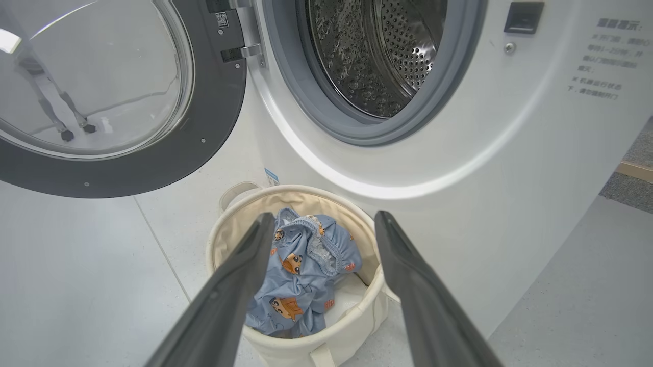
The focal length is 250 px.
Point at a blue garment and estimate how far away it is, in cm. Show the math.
Position in the image: (314, 254)
Edges: (289, 332), (327, 216)
Size in pixels = √((327 - 289)² + (332 - 216)²) = 122 px
Real size ≈ 18.1 cm
Distance from the camera = focal length · real size / size in pixels = 250 · 18.1 / 122 = 37.1 cm
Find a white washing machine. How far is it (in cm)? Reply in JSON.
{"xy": [454, 110], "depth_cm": 26.3}
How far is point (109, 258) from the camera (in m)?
0.68
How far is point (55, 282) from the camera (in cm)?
62.0
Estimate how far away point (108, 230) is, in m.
0.77
